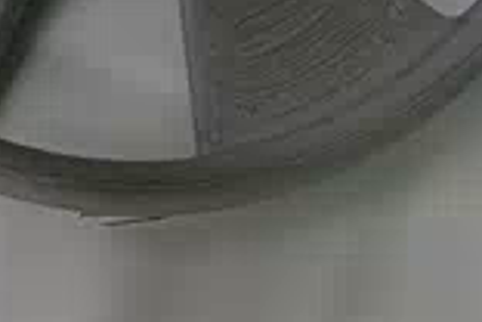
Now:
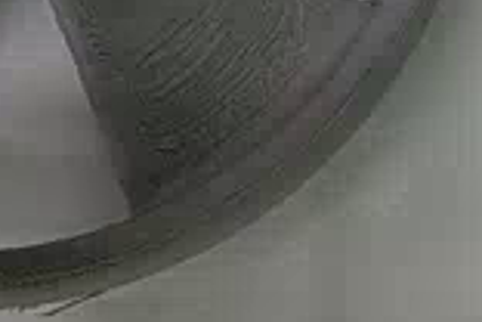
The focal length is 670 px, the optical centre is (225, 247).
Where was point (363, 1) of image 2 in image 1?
[449, 18]
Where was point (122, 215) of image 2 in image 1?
[188, 153]
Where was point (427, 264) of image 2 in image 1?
[447, 271]
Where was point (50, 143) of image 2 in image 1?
[139, 77]
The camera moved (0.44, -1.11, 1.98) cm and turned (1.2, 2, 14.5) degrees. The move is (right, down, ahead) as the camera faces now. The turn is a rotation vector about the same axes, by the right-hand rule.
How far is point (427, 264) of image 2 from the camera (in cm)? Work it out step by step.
In image 1: (447, 271)
Lens distortion: small
With the camera's turn undone = (447, 271) rotated by (-1.2, -2, -14.5) degrees = (422, 232)
Disparity in y = 232 - 264 = -32 px
Pixels from centre = 232 - 247 = -15 px
Depth = (focal length × move down - pixels from centre × move ahead) / disparity = (670 × (-1.11) - (-15) × 1.98) / (-32) = (-743.7 - (-29.7)) / (-32) = -714 / (-32) = 22.3 cm
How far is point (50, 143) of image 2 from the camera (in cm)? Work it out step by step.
In image 1: (139, 77)
Lens distortion: small
With the camera's turn undone = (139, 77) rotated by (-1.2, -2, -14.5) degrees = (78, 121)
Disparity in x = 78 - 50 = 28 px
Pixels from centre = 78 - 225 = -147 px
Depth = (focal length × move right - pixels from centre × move ahead) / disparity = (670 × 0.44 - (-147) × 1.98) / 28 = (294.8 - (-291.06)) / 28 = 585.86 / 28 = 20.9 cm
